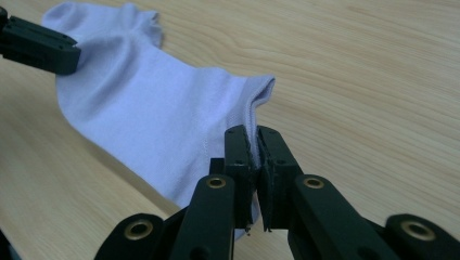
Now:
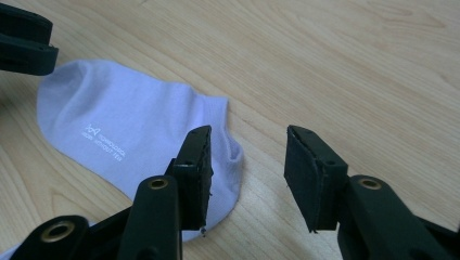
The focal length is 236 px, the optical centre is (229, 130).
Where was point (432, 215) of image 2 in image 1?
[256, 41]
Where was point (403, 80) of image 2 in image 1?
out of view
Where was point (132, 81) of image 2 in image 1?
[103, 11]
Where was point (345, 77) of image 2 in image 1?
out of view
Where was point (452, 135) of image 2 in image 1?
[275, 10]
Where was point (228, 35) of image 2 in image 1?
out of view
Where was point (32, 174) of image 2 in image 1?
hidden
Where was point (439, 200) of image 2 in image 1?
[261, 35]
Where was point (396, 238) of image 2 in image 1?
on the gripper
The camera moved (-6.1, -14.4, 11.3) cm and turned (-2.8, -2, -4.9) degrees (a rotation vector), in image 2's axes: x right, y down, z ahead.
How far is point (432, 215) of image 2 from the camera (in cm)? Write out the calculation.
In image 1: (256, 41)
Lens distortion: small
Corrected for the turn = (256, 41) rotated by (2.8, 2, 4.9) degrees = (273, 30)
Parallax in y = 30 − 215 = -185 px
Pixels from centre = 30 − 130 = -100 px
Depth = (focal length × move down − pixels from centre × move ahead) ÷ parallax = (236 × (-14.4) − (-100) × 11.3) ÷ (-185) = (-3398.4 − (-1130)) ÷ (-185) = -2268.4 ÷ (-185) = 12.3 cm
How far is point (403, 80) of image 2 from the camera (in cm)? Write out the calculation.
In image 1: out of view, so can't triangulate
Estimated depth ≈ 16.1 cm
